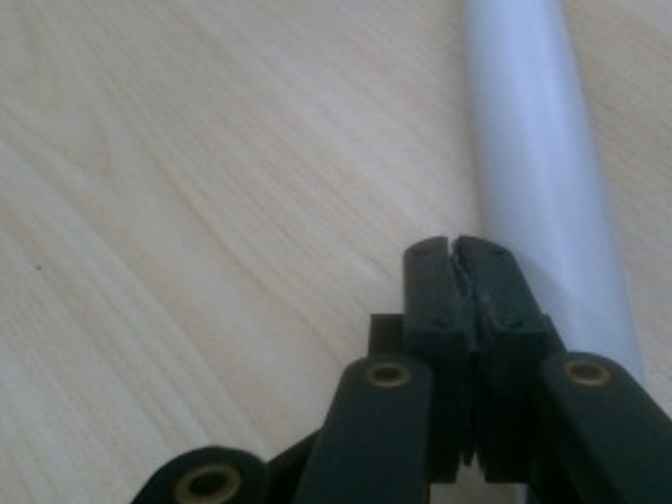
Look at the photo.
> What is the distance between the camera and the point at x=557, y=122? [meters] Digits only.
0.120
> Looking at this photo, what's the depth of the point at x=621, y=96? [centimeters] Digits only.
13.4
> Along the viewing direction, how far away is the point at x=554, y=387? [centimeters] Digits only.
6.6
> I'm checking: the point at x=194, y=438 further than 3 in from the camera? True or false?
True.
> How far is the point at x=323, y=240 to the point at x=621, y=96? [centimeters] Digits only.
8.4
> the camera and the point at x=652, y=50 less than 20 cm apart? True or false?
True.
